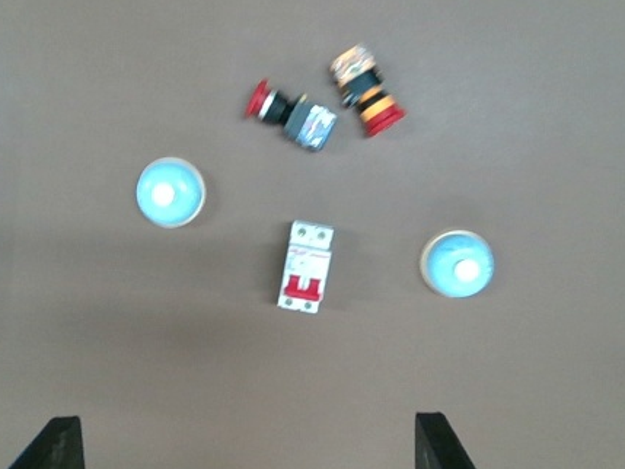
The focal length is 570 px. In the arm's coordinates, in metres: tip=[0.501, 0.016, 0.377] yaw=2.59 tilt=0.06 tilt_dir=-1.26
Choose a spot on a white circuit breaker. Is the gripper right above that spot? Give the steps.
White circuit breaker: pixel (308, 268)
Going straight down, the gripper lands at: (285, 259)
Gap right in the image ≈ 0.019 m
Gap up in the image ≈ -0.007 m
Image right, in the arm's axes = (cos(yaw), sin(yaw)) = (cos(2.59), sin(2.59)) = (-0.852, 0.524)
Image up, in the arm's axes = (-sin(yaw), cos(yaw)) = (-0.524, -0.852)
Move = gap right * image right + gap up * image up = 0.019 * (-0.852, 0.524) + (-0.007) * (-0.524, -0.852) = (-0.013, 0.016) m
Goal = tip + move = (0.501, 0.016) + (-0.013, 0.016) = (0.488, 0.032) m
Distance to move = sqrt((-0.013)^2 + 0.016^2) = 0.021 m
Lined up (within 0.02 m)? 0.021 >= 0.02, so no
